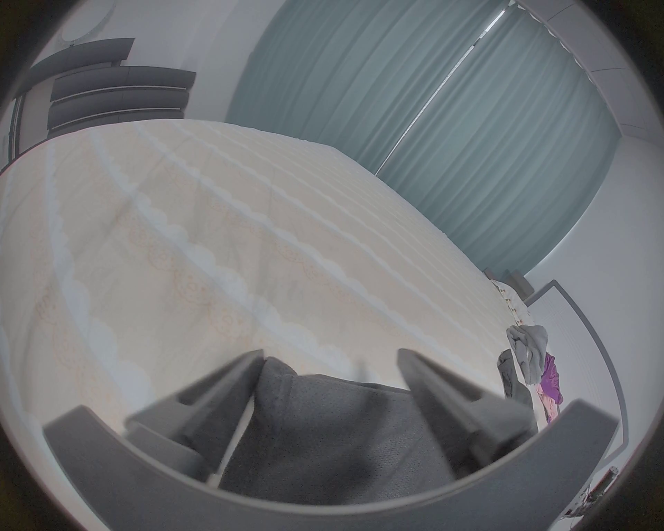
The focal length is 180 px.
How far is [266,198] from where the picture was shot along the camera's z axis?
19.9 centimetres

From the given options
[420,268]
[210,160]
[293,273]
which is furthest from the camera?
[420,268]

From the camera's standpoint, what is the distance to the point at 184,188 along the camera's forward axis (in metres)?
0.137

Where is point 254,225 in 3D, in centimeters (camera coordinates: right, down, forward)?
(-7.2, -3.8, 15.7)

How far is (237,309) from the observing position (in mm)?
100

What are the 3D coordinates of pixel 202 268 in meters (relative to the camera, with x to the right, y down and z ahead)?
(-0.085, 0.002, 0.102)

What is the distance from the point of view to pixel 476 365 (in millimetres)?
202

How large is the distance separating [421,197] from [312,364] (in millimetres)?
1482

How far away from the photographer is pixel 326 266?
173 mm

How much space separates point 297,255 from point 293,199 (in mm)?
110

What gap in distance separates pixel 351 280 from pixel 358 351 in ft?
0.241

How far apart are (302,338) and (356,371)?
4.5cm

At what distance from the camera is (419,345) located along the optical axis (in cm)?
16.7

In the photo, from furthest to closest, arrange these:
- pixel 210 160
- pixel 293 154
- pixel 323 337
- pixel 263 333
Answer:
pixel 293 154 > pixel 210 160 > pixel 323 337 > pixel 263 333

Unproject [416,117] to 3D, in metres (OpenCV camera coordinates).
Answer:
(0.609, -1.063, 0.976)

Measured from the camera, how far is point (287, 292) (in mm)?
129

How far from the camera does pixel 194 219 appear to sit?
0.402 feet

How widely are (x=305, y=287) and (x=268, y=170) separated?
0.220 m

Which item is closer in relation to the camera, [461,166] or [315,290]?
[315,290]

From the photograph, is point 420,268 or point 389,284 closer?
point 389,284

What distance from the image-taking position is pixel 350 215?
0.300m

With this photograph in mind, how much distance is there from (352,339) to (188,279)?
12.2cm

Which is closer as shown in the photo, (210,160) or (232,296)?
(232,296)
